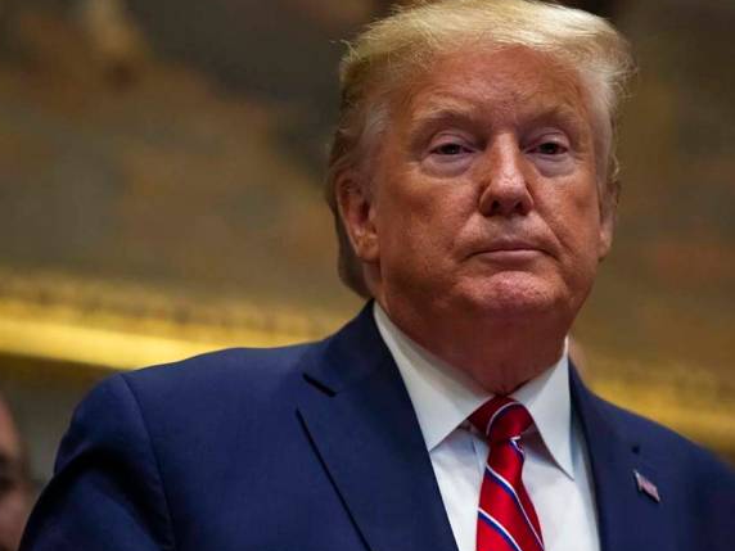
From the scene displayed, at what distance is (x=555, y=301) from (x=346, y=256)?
1.00m

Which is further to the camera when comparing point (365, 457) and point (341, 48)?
point (341, 48)

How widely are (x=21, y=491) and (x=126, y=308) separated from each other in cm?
358

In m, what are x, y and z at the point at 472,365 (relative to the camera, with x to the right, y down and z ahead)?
(0.19, 0.16, 6.11)

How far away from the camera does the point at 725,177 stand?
516 inches

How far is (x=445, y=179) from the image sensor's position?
6086 millimetres

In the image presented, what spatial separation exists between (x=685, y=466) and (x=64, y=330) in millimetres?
5674

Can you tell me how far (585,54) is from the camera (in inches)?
254

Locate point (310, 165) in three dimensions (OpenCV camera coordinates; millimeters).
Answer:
(-221, -426, 12923)

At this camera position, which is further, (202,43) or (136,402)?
(202,43)

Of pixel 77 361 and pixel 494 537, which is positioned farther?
pixel 77 361

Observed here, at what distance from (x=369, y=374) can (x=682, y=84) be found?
7189mm

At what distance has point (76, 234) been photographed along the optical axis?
1251cm

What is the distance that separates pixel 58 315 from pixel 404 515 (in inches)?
263

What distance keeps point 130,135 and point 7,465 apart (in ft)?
13.2

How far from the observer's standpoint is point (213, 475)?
561 cm

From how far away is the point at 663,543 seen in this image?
6.25 m

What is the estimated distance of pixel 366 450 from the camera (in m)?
5.87

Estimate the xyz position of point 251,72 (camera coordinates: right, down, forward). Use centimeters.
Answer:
(-45, -78, 1293)

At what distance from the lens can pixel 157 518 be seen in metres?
5.45

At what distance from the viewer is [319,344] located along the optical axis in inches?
254
